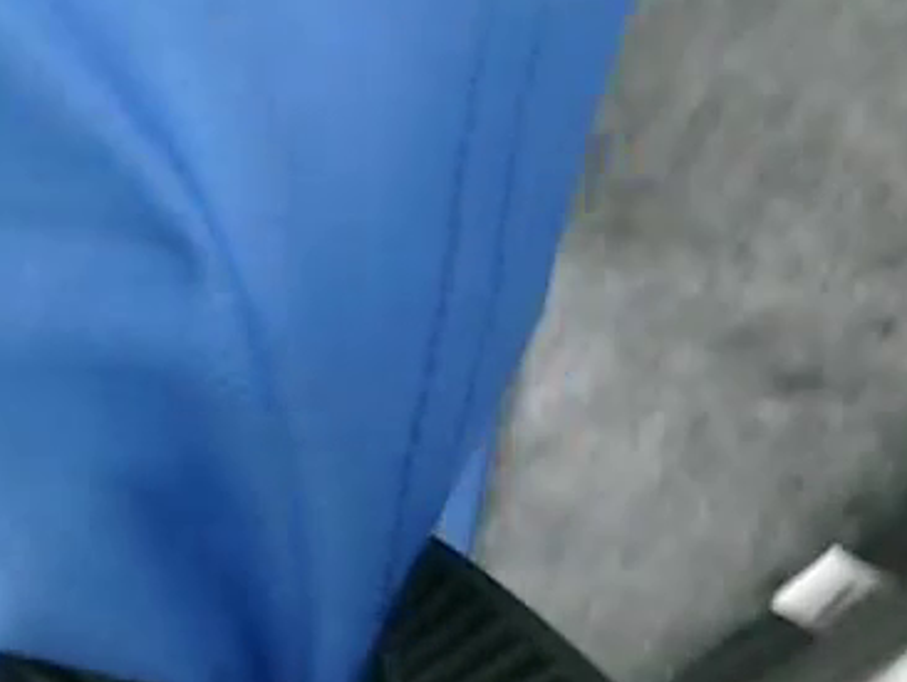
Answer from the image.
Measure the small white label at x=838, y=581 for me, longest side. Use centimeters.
About 1.5 cm.
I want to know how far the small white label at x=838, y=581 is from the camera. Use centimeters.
Roughly 17.4 cm from the viewpoint.
